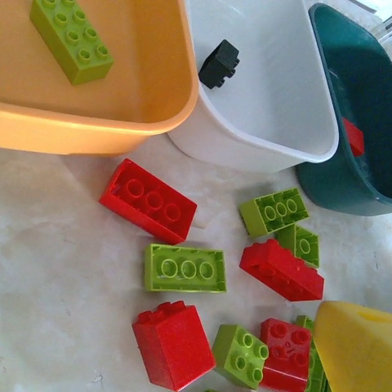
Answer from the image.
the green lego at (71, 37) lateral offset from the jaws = 6.0 centimetres left.
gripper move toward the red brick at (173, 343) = 1.2 centimetres right / 8.6 centimetres down / 6.2 centimetres forward.
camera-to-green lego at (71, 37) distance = 23.1 centimetres.
